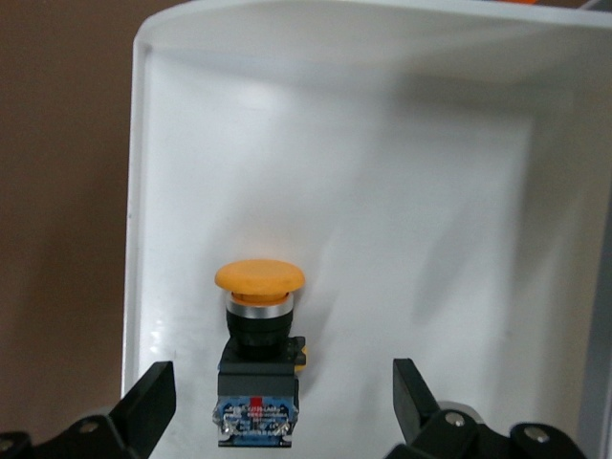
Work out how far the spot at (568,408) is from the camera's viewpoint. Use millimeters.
199 mm
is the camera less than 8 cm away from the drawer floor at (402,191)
no
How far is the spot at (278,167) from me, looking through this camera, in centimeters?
18.3 cm
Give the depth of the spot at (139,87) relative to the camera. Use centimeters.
16.9 cm
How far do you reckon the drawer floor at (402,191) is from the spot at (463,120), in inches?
1.8 in
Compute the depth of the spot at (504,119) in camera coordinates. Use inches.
7.3 in
